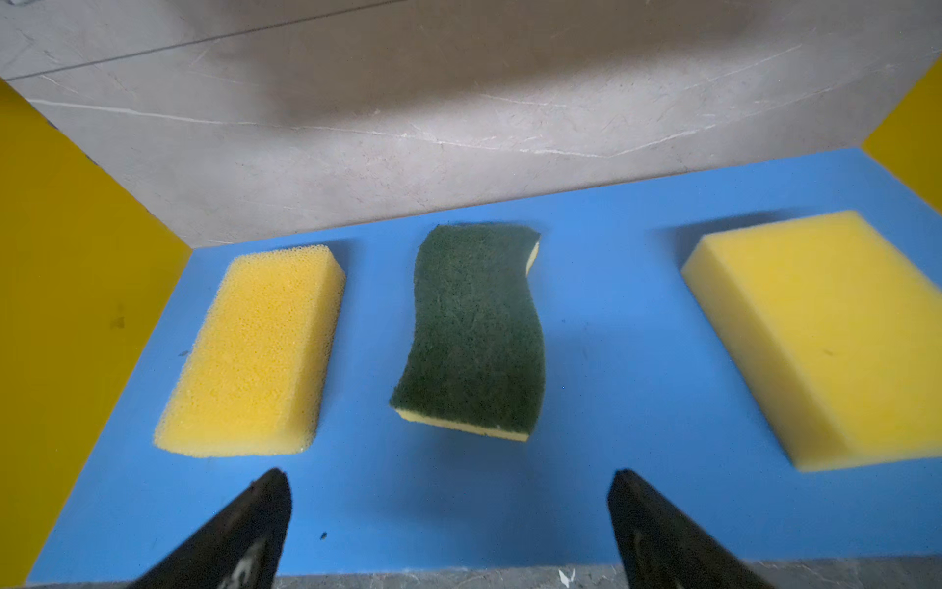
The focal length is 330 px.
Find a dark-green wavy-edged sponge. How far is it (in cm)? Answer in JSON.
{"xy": [472, 379], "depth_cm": 15.4}
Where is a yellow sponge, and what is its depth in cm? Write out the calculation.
Position in the image: (822, 309)
Endpoints: (804, 218), (834, 468)
Size in pixels = √((834 − 804)² + (468 − 218)²) = 252 px
Actual size ≈ 10.7 cm
Depth = focal length × actual size ÷ size in pixels = 330 × 10.7 ÷ 252 = 14.0 cm
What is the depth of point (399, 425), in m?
0.171
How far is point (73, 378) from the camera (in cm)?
18.7
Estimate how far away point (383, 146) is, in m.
0.383
